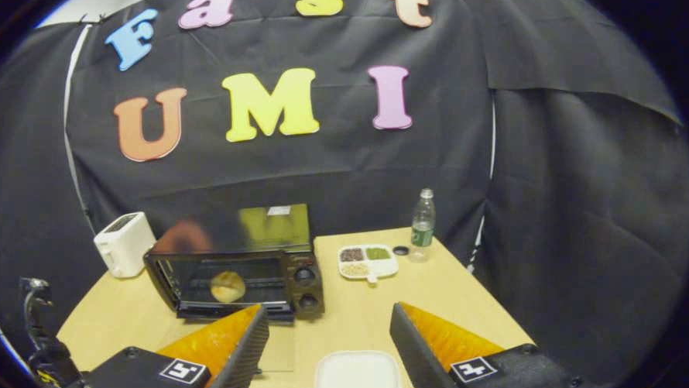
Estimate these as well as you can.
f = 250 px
the point at (201,198)–the point at (506,229) distance (inches): 48.8
the point at (204,131) depth (from camera) (inches): 31.0
the point at (455,208) ↔ the point at (204,131) distance (inches): 42.6
farther of the point at (128,272) and the point at (455,208): point at (455,208)
the point at (201,198) depth value (inches): 32.8
